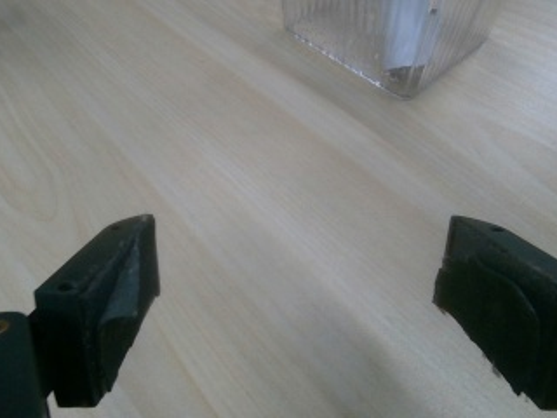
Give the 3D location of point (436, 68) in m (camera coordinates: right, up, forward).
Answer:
(0.081, 0.072, 0.197)

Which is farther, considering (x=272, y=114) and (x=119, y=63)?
(x=119, y=63)

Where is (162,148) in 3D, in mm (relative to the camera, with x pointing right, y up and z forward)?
(-62, 32, 199)

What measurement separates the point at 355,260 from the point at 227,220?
60 mm

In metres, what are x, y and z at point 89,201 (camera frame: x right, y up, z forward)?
(-0.094, 0.004, 0.184)

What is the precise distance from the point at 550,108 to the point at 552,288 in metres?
0.172

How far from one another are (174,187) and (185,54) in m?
0.101

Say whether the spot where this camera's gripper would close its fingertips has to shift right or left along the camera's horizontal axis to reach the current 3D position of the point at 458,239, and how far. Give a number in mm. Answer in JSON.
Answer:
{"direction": "right", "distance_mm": 38}

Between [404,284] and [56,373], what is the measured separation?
0.128m

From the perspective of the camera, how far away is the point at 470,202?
0.568ft

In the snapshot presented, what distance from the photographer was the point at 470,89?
0.683 ft

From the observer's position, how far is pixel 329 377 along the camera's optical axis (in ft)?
0.457

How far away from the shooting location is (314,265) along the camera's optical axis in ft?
0.530

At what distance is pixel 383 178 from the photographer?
182mm

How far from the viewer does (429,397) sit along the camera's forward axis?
0.134 metres

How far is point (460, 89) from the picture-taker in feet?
0.685

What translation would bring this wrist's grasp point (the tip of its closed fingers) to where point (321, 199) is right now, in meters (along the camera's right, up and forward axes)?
(0.015, 0.011, 0.065)

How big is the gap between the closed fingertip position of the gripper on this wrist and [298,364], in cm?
6.0

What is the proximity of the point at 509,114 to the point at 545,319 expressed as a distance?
16.2cm

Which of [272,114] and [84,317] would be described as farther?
[272,114]

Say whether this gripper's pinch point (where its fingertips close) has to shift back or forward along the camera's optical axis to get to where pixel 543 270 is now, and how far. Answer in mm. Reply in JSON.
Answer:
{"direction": "back", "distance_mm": 42}

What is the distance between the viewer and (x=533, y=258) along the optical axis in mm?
75

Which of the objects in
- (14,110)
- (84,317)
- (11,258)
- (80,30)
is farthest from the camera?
(80,30)

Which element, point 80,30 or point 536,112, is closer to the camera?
point 536,112

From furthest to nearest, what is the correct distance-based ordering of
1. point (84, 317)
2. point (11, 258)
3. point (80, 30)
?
point (80, 30) > point (11, 258) > point (84, 317)

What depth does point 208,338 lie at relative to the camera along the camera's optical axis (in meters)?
0.148

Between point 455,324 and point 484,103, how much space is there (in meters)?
0.122
